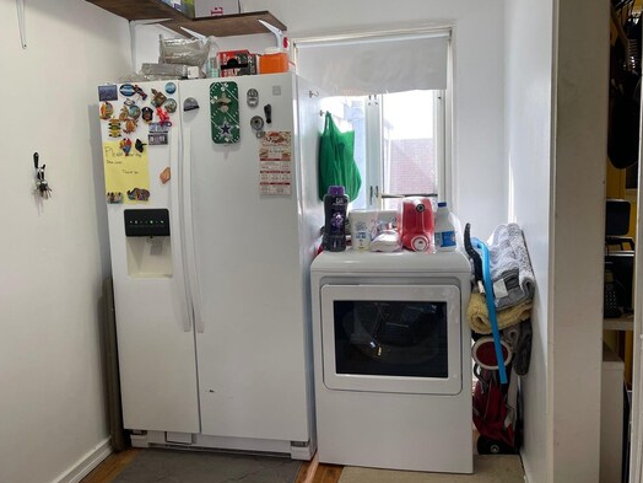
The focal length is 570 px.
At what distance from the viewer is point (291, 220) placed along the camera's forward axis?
2.44 m

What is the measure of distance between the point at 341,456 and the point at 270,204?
1.15 metres

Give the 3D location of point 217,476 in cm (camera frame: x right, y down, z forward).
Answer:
(-45, 102, 248)

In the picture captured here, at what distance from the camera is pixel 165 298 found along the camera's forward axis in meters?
2.58

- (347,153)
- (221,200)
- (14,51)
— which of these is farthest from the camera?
(347,153)

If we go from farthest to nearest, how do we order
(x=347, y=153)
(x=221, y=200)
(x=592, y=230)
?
(x=347, y=153)
(x=221, y=200)
(x=592, y=230)

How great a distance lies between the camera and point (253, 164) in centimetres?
244

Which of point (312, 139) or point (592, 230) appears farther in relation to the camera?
point (312, 139)

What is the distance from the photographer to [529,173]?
224cm

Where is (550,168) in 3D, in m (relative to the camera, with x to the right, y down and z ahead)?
(0.70, -0.22, 1.77)

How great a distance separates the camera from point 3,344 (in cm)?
204

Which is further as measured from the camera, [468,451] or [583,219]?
[468,451]

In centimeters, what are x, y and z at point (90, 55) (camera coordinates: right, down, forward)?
(-106, -85, 258)

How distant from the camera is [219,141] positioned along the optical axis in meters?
2.45

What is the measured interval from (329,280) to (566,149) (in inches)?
44.0

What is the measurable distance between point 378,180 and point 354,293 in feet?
4.48

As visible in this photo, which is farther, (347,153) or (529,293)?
(347,153)

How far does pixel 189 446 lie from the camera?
2.71 meters

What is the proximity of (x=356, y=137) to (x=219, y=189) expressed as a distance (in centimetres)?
140

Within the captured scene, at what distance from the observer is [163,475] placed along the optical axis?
249 cm

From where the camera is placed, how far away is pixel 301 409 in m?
2.54

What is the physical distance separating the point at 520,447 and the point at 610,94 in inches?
62.2

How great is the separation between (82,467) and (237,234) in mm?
1238
